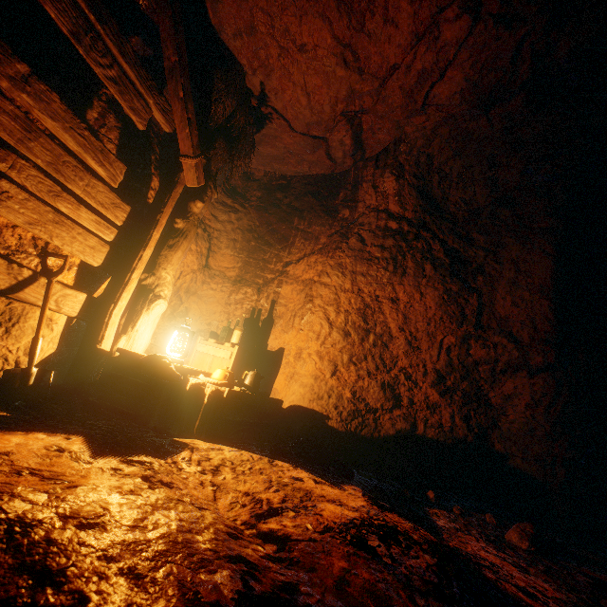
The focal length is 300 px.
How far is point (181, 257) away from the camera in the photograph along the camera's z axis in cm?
375

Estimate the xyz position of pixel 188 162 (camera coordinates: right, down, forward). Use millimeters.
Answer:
(-1333, -1629, 3510)

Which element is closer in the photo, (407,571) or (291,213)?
(407,571)

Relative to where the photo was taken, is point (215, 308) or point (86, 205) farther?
point (215, 308)

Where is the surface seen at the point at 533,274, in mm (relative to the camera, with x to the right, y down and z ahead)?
(3079, -387, 4062)

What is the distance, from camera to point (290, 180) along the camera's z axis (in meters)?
5.80

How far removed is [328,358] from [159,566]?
3.51 m

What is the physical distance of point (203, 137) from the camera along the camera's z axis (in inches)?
150

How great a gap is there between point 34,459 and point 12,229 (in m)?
2.26

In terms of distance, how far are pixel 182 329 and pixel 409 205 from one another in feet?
12.1

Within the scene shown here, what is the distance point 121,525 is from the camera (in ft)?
3.24

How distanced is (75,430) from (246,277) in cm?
376

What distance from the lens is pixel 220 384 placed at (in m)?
3.02

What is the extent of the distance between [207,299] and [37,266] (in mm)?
2622

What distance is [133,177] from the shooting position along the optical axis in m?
3.46

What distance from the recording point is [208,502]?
167 centimetres

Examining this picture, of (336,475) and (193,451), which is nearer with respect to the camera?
(193,451)

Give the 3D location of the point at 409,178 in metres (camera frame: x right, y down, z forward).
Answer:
(1.59, -1.88, 4.57)

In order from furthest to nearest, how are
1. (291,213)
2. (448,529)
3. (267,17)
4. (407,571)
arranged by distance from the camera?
(291,213), (267,17), (448,529), (407,571)

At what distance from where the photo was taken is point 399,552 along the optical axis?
1.40 meters

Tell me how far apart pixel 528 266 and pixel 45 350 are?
5596mm

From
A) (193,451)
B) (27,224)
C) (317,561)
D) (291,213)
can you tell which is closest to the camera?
(317,561)

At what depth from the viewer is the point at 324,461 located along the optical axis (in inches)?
121
